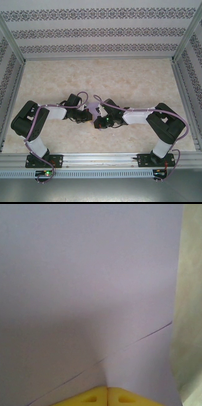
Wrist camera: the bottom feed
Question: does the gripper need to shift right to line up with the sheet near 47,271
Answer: no

